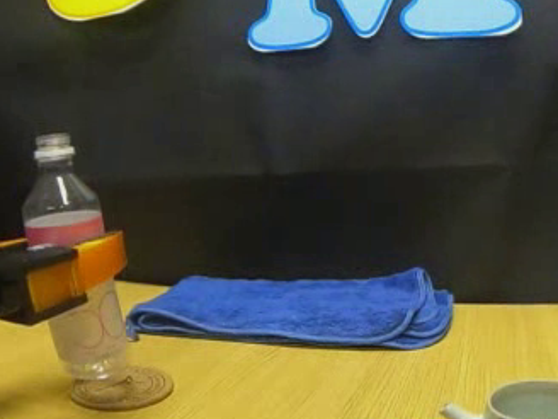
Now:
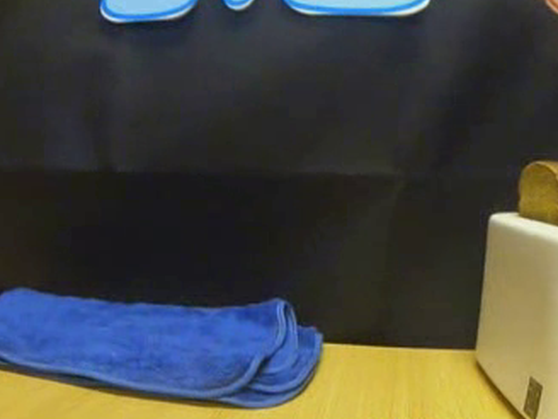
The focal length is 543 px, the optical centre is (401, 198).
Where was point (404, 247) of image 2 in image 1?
[518, 222]
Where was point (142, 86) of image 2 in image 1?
[292, 103]
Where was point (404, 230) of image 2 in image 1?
[517, 208]
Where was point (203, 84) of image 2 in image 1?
[345, 99]
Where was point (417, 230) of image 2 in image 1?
[528, 208]
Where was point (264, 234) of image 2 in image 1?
[405, 217]
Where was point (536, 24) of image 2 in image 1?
out of view
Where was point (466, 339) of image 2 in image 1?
out of view
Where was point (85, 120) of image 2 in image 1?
[245, 133]
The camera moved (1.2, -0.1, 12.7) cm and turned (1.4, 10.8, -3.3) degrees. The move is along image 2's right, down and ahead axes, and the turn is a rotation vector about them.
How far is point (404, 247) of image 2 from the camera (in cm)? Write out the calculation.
Match in image 1: (518, 222)
Lens distortion: too large to triangulate
Estimated depth ≈ 50.6 cm
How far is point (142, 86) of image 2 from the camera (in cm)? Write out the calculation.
Match in image 1: (292, 103)
Lens distortion: too large to triangulate
Estimated depth ≈ 48.2 cm
